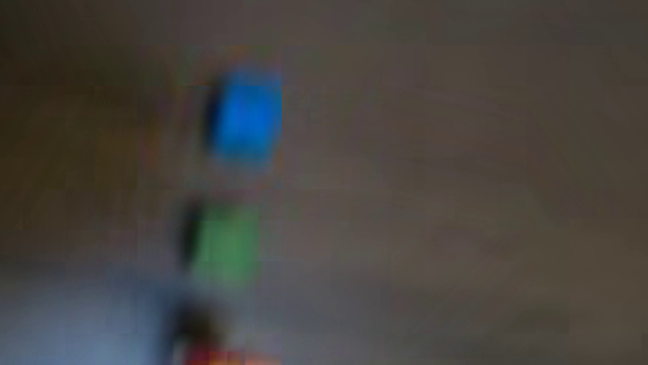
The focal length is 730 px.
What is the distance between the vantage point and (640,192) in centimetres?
47.0

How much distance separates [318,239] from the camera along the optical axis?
38.0 cm

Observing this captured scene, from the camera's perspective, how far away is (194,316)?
1.151 feet

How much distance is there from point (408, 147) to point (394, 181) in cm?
2.1

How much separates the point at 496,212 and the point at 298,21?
0.16m

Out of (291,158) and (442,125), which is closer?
(291,158)

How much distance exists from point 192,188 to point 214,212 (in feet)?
0.06

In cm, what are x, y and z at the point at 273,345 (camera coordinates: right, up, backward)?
(-2.6, -8.1, -36.4)

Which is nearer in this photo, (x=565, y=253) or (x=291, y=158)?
(x=291, y=158)

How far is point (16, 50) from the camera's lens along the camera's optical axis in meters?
0.33

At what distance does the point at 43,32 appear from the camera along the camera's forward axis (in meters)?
0.34

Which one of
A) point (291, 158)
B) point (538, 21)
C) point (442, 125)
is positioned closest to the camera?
point (291, 158)

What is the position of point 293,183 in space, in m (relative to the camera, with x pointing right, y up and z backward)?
(-0.016, 0.000, -0.379)

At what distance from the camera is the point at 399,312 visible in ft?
1.29

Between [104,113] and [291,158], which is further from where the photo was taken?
[291,158]

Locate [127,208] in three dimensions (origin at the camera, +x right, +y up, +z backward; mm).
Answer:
(-95, -12, -344)

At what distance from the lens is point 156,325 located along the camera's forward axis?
0.34 metres

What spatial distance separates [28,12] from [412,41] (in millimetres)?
207

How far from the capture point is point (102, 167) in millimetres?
342

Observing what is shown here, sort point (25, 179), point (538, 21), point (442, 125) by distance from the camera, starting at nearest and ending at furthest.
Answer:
point (25, 179)
point (442, 125)
point (538, 21)

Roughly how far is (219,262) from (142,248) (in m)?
0.04

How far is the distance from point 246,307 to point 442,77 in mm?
172

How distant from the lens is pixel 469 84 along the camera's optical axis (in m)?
0.43
